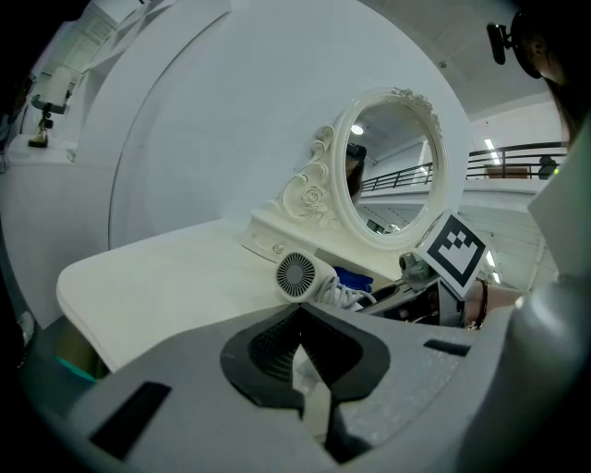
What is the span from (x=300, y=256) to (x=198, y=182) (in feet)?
1.50

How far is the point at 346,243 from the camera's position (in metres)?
0.45

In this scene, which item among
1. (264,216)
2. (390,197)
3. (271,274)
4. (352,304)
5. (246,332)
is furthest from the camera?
(390,197)

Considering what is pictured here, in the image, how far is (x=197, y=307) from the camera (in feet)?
0.42

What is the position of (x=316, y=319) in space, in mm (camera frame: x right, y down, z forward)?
(13, 56, 85)

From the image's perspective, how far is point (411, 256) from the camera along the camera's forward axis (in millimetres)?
148

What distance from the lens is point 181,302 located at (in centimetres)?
12.1

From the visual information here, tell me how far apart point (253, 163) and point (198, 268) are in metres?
0.35

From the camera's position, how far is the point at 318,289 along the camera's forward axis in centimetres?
17.0

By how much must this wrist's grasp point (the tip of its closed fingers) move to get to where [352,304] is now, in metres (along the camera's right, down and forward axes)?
(0.063, 0.034, 0.049)

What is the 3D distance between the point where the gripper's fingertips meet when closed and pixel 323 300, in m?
0.07

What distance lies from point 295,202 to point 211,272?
0.970ft

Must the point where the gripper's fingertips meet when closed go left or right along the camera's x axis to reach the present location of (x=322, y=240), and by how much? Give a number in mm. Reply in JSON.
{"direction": "right", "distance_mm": 66}

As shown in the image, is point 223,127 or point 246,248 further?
point 223,127

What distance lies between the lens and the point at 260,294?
0.21m

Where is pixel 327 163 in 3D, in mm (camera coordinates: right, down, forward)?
(94, -220, 390)

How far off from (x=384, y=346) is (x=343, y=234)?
16.46 inches

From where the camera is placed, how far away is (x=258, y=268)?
0.886 ft

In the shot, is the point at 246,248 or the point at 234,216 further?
the point at 234,216

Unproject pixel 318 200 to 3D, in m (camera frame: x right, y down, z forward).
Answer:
(0.065, -0.106, 0.405)

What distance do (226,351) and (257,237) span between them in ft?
0.91

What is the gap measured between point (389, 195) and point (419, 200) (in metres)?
0.99

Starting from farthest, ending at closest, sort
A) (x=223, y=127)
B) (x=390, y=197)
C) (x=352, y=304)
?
(x=390, y=197) > (x=223, y=127) > (x=352, y=304)

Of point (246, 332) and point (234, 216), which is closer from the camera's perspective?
point (246, 332)

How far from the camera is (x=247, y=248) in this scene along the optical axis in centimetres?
32.0

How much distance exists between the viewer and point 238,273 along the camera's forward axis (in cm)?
22.7

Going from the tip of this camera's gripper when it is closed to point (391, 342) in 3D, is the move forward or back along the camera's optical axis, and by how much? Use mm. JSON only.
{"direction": "back", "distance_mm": 63}
